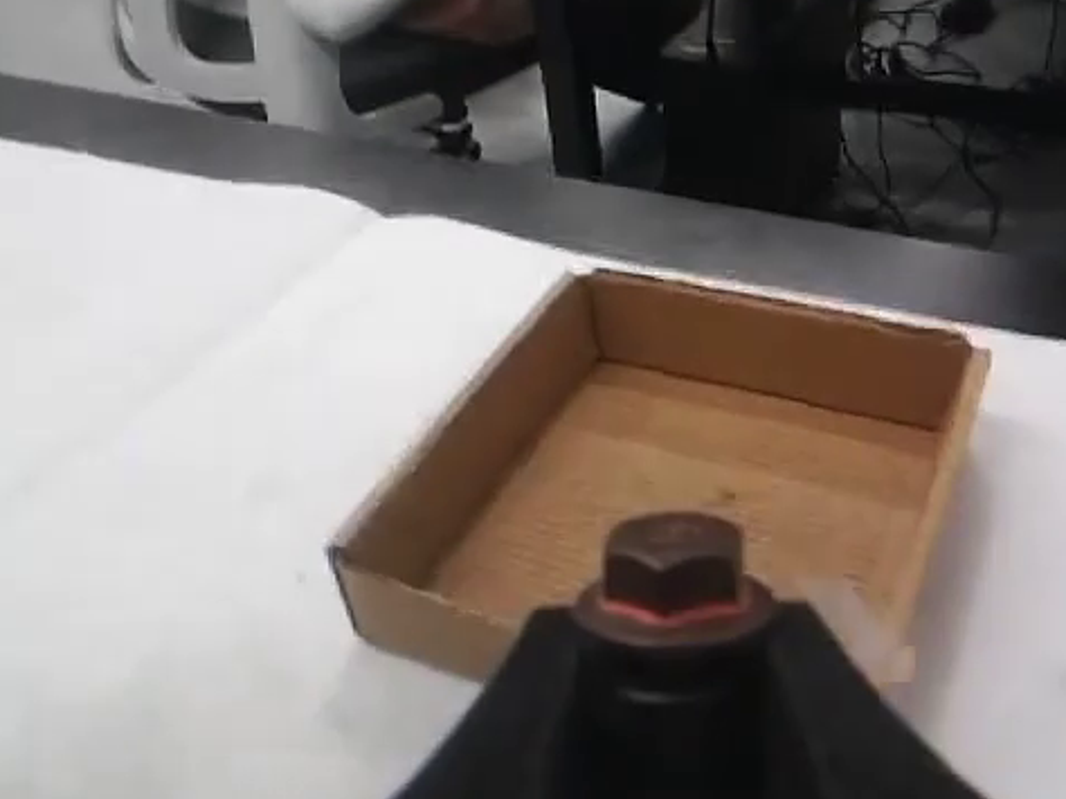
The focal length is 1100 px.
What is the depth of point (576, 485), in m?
0.376
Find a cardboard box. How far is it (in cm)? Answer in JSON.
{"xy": [810, 424], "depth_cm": 39.5}
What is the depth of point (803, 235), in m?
0.504
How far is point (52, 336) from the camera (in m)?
0.459
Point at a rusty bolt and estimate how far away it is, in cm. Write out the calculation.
Position in the image: (671, 563)
Opposite edges: (603, 566), (741, 566)
Apparent size = 741 - 603 = 138 px
Physical size ≈ 1.3 cm
Distance from the camera = focal length · physical size / apparent size = 1100 · 1.3 / 138 = 10.4 cm
